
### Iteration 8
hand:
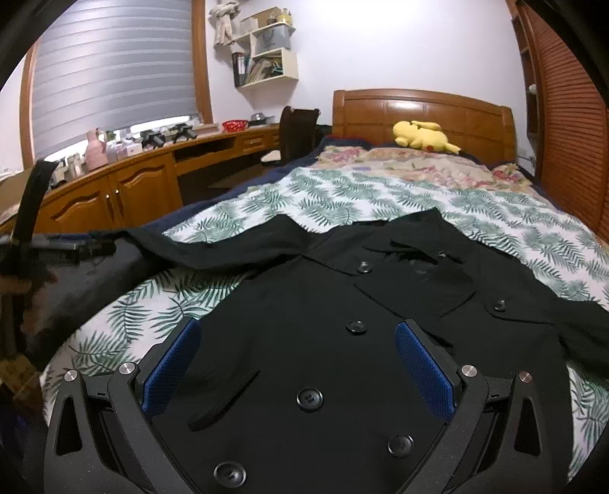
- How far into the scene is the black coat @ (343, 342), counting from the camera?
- 9.0 inches
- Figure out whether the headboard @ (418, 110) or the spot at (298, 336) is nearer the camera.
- the spot at (298, 336)
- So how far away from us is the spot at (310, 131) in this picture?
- 55.1 inches

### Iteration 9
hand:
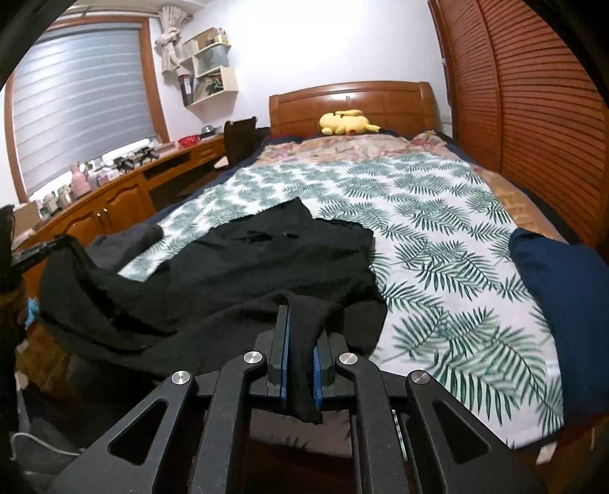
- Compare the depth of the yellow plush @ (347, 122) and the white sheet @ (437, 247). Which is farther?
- the yellow plush
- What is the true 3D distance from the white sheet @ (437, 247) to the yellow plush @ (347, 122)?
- 59.7 inches
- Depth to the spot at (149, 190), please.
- 51.1 inches

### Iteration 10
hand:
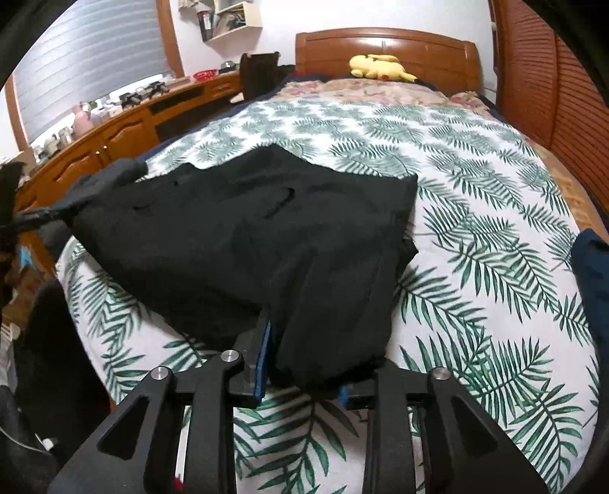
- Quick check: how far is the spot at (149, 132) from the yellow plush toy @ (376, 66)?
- 59.5 inches
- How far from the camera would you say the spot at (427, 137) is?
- 18.0 inches
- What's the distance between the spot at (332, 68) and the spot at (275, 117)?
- 46.6 inches
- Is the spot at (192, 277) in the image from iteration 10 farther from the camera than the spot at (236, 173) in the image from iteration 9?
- no

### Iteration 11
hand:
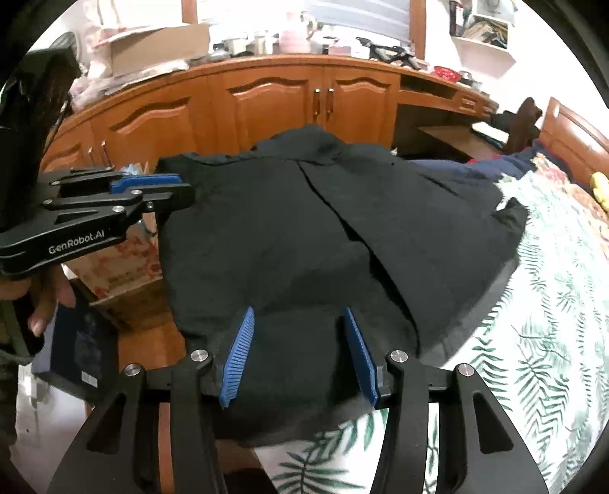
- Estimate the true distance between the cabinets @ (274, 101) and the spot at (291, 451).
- 31.8 inches
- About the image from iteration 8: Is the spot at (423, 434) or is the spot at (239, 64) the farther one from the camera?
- the spot at (239, 64)
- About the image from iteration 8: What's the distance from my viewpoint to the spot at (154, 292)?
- 13.2 inches
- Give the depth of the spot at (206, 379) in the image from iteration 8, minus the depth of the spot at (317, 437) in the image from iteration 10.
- 2.9 inches
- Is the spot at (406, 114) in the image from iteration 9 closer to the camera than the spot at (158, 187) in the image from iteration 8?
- no
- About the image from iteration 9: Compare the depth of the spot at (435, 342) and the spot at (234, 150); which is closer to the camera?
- the spot at (435, 342)
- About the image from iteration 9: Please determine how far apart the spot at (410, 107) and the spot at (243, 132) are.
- 53.1 inches
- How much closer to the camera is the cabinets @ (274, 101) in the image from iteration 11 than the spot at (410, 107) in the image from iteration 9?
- 33.4 inches
